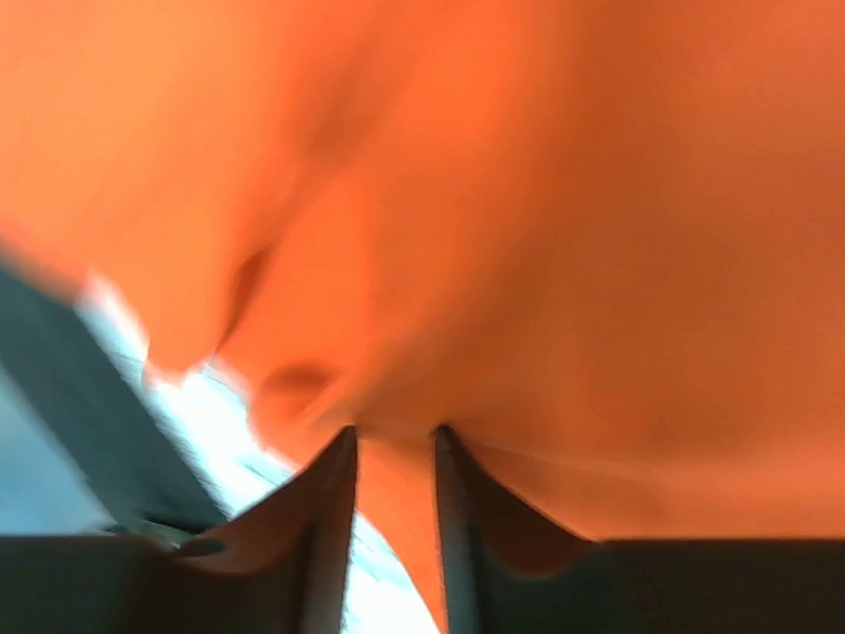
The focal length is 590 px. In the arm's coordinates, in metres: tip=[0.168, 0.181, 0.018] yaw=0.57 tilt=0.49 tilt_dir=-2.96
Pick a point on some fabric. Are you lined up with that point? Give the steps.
Fabric: pixel (563, 229)
Going straight down, the gripper lands at: (395, 436)
Error right in the picture ~ 0.031 m
Error up in the picture ~ 0.063 m
Picture right, in the arm's axes = (cos(yaw), sin(yaw)) = (cos(0.57), sin(0.57)) = (0.842, 0.540)
Picture up, in the arm's axes = (-sin(yaw), cos(yaw)) = (-0.540, 0.842)
Move = error right * picture right + error up * picture up = 0.031 * (0.842, 0.540) + 0.063 * (-0.540, 0.842) = (-0.008, 0.070) m
Target = tip + move = (0.168, 0.181) + (-0.008, 0.070) = (0.160, 0.251) m
Length of the move = sqrt((-0.008)**2 + 0.070**2) = 0.070 m
Lined up (within 0.02 m)? 0.070 >= 0.02, so no
